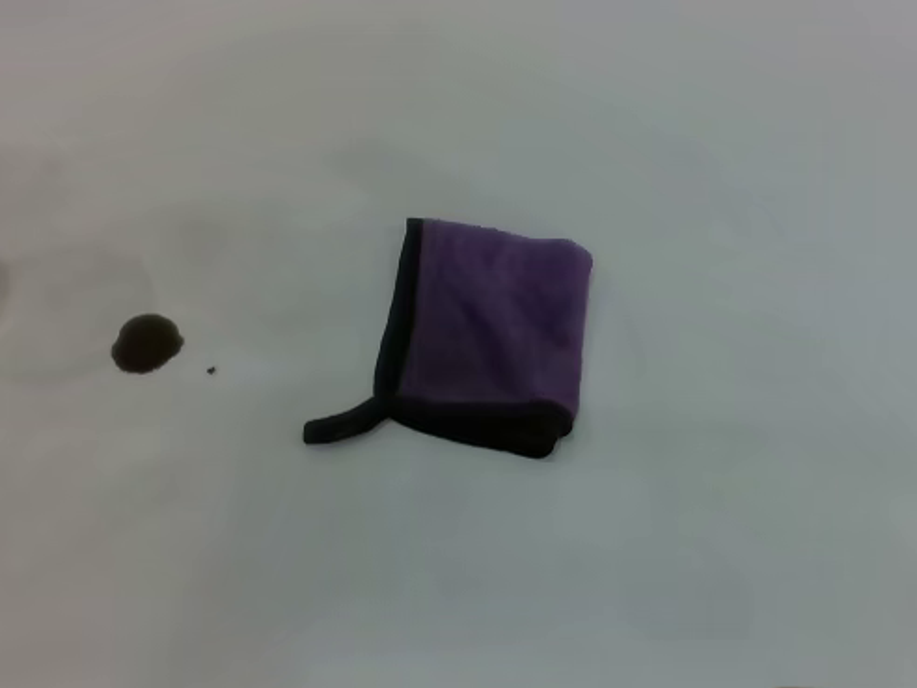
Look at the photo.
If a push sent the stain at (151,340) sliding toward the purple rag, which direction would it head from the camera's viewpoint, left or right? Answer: right
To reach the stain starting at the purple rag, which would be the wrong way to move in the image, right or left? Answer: right
